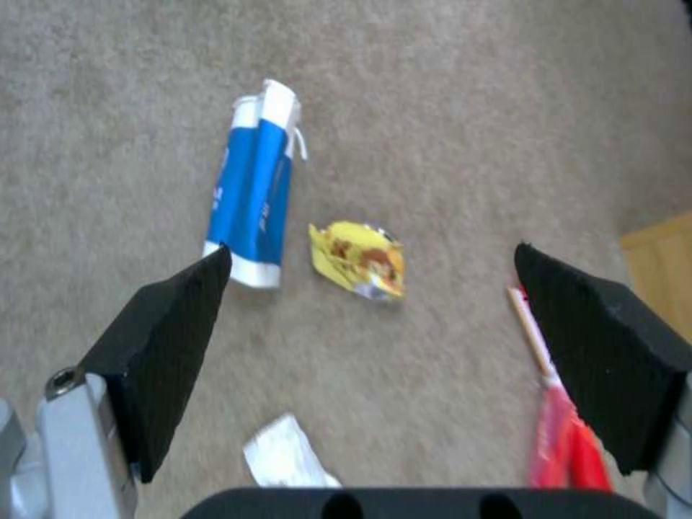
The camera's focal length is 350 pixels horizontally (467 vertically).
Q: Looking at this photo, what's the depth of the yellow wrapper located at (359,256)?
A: 34.1cm
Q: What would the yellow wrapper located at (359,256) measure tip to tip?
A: 9.3cm
